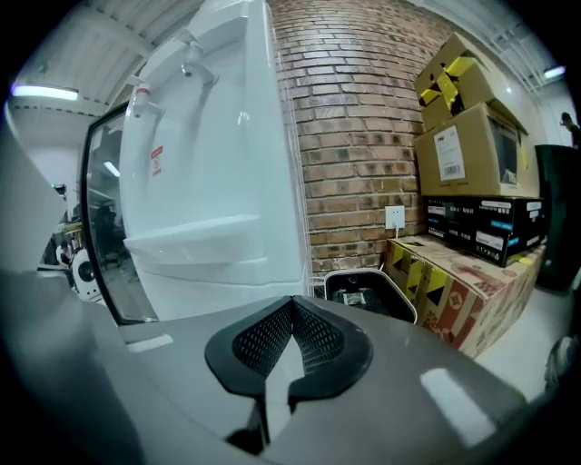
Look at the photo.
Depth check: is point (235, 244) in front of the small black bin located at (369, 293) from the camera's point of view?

yes

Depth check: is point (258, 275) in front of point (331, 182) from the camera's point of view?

yes

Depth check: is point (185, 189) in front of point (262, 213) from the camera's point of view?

no

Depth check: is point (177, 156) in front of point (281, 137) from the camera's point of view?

no

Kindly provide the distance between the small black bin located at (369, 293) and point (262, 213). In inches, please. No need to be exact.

18 inches

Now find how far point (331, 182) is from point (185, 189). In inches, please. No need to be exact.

18 inches

